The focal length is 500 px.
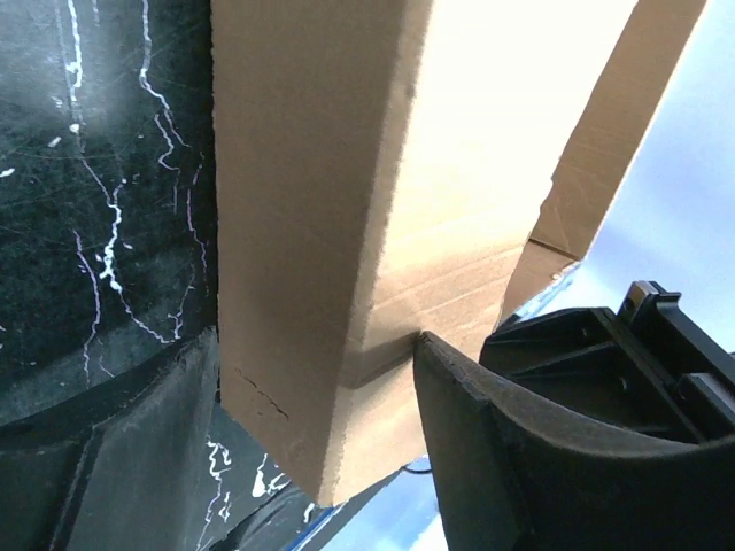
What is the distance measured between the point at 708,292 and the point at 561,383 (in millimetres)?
532

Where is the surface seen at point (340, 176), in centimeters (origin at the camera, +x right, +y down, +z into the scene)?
(-0.6, -2.1, 10.7)

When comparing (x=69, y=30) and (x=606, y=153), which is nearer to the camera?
(x=69, y=30)

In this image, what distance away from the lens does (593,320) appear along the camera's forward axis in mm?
224

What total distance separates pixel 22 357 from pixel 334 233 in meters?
0.090

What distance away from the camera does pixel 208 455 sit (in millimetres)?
217

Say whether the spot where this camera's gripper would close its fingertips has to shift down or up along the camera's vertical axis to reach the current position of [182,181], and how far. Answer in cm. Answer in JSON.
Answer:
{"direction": "up", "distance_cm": 4.6}

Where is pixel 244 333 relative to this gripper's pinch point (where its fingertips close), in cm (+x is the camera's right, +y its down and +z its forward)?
(-2.5, 0.0, 1.5)

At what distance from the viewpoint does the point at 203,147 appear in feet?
0.456

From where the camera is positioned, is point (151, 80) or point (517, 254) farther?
point (517, 254)

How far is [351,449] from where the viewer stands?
15.6 centimetres

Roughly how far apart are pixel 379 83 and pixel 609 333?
0.556ft

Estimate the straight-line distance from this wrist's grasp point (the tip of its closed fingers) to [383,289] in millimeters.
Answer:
38

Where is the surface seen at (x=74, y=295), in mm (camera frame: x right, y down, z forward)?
(-80, 5, 127)

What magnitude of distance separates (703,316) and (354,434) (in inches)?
25.47

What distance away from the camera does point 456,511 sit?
0.356ft

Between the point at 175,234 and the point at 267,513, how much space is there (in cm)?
24.3

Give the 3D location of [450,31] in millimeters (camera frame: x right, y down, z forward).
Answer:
(14, -43, 89)

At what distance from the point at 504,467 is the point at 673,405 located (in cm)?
13.9

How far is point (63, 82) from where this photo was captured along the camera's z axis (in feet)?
0.333

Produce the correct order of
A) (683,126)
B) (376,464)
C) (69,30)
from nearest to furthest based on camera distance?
(69,30) → (376,464) → (683,126)

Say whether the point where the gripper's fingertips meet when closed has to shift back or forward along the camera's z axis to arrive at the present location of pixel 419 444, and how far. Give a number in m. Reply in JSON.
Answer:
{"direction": "forward", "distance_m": 0.044}

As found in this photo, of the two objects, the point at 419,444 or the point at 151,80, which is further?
the point at 419,444

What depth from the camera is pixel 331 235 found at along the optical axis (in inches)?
4.55

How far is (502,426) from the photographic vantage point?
82 millimetres

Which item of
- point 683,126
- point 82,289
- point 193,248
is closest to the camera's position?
point 82,289

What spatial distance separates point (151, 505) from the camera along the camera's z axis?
90mm
